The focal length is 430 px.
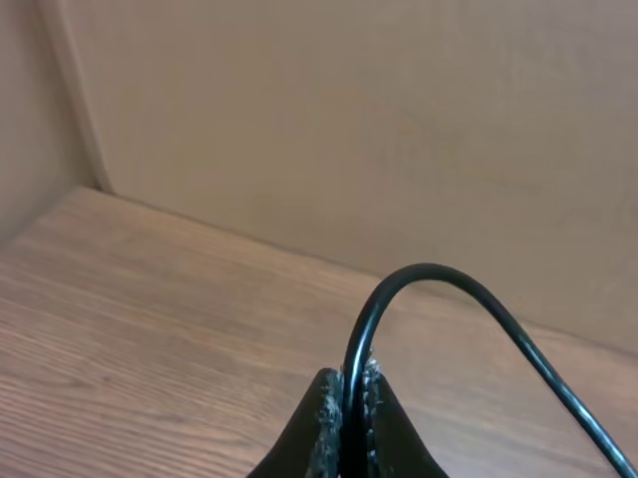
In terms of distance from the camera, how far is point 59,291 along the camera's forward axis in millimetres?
547

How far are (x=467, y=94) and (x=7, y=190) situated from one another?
570 mm

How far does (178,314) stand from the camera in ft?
1.750

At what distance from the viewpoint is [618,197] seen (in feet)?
1.321

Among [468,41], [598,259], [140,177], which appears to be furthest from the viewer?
[140,177]

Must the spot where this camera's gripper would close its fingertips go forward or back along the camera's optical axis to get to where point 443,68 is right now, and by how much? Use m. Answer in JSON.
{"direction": "forward", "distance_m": 0.292}

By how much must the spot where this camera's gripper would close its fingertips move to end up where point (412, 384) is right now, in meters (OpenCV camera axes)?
(0.100, 0.132, 0.390)

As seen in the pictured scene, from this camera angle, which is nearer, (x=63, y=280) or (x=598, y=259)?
(x=598, y=259)

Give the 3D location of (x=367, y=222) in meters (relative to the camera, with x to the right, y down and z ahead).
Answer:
(0.061, -0.021, 0.536)

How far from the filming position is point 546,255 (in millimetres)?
477

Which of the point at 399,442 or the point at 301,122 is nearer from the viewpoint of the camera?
the point at 399,442

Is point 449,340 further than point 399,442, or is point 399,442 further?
point 449,340

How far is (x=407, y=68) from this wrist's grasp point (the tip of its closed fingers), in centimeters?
36.9

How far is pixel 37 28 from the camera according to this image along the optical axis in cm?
53.6

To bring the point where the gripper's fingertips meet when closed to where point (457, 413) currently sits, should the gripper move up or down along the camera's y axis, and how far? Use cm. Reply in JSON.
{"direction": "down", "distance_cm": 15.9}

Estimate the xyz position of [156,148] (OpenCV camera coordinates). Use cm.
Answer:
(-20.9, -11.8, 57.8)

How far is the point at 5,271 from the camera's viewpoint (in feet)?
1.850

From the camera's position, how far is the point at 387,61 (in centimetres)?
40.1

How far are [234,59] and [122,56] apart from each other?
0.465 ft

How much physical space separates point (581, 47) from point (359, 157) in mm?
234

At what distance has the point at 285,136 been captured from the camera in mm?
497

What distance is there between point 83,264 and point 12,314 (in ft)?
0.297

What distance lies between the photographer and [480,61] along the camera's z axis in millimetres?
372

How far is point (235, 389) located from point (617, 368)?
466 millimetres

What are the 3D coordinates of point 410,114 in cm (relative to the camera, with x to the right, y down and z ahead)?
(9.2, -12.5, 42.7)

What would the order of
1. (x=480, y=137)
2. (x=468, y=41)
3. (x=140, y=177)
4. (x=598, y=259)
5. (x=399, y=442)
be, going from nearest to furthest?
(x=399, y=442) → (x=468, y=41) → (x=480, y=137) → (x=598, y=259) → (x=140, y=177)

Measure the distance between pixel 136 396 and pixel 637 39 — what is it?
1.850ft
